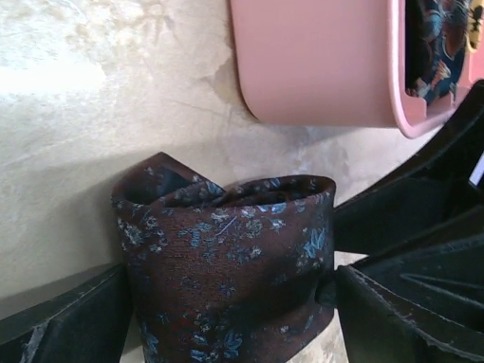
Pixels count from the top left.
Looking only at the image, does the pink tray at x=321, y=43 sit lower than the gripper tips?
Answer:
No.
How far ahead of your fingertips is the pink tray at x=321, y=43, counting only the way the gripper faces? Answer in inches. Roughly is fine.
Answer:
About 3 in.
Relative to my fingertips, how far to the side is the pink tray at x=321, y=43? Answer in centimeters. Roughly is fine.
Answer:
4 cm right.
